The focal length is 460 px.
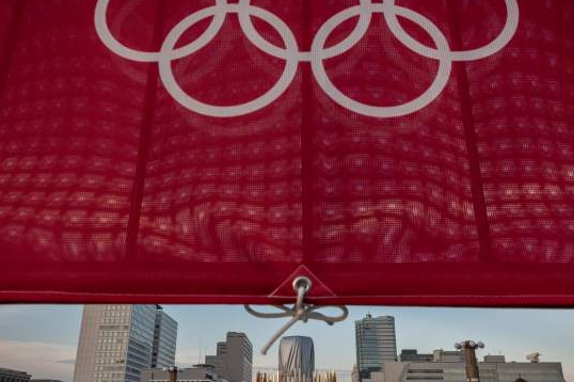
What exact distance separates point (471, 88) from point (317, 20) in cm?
75

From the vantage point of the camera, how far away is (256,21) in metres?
2.13

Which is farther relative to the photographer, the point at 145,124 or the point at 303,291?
the point at 145,124

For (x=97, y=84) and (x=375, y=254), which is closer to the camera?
(x=375, y=254)

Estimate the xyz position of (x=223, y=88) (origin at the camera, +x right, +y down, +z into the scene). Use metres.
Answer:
(-0.28, -0.45, 2.00)

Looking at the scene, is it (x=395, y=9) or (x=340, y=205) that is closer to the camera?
(x=340, y=205)

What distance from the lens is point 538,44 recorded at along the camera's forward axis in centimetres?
203

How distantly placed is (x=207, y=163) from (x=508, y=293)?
4.00ft

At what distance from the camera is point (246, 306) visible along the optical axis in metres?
1.52

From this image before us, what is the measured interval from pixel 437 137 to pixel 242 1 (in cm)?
109

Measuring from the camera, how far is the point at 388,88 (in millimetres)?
1979

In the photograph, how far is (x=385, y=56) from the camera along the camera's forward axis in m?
2.06

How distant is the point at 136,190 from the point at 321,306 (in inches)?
33.9

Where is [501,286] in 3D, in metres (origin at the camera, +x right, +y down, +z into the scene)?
(0.76, 0.34, 1.61)

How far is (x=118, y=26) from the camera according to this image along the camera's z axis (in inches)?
83.1

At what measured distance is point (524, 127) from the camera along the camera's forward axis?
1902mm

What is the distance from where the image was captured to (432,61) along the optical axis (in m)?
2.03

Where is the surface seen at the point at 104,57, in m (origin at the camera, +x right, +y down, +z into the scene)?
(-0.81, -0.59, 2.04)

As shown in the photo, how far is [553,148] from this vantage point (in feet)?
6.14

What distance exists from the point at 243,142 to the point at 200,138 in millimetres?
184

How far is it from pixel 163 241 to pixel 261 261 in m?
0.38
